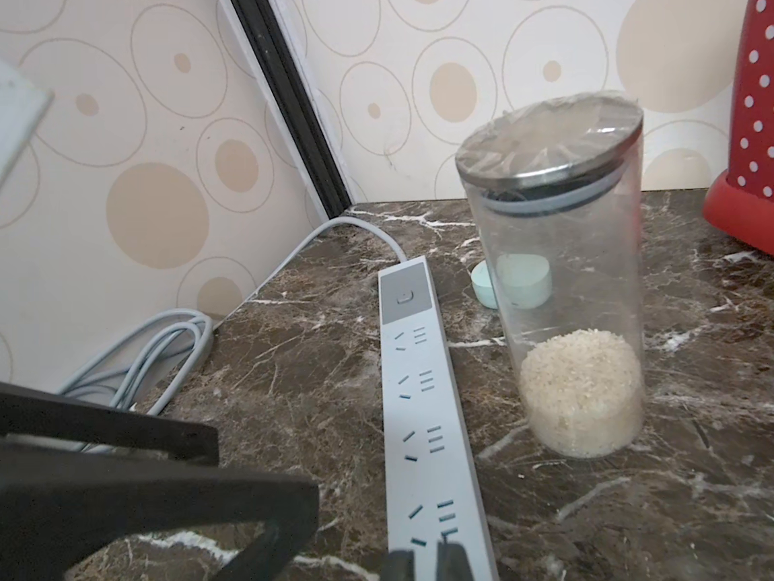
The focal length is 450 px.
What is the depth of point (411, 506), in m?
0.212
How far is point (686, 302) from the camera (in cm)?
29.7
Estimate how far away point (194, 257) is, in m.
0.522
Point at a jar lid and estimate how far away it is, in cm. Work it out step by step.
Location: (556, 141)
Endpoints: (456, 154), (641, 131)
Size in the image = √((641 - 456)² + (154 - 131)²) = 186 px
True size ≈ 6.6 cm
Depth = focal length × true size / size in the image = 450 × 6.6 / 186 = 16.0 cm
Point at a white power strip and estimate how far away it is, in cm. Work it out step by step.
Location: (435, 497)
Endpoints: (387, 484), (473, 466)
Size in the image = √((473 - 387)² + (484 - 466)²) = 88 px
True size ≈ 4.4 cm
Depth = focal length × true size / size in the image = 450 × 4.4 / 88 = 22.5 cm
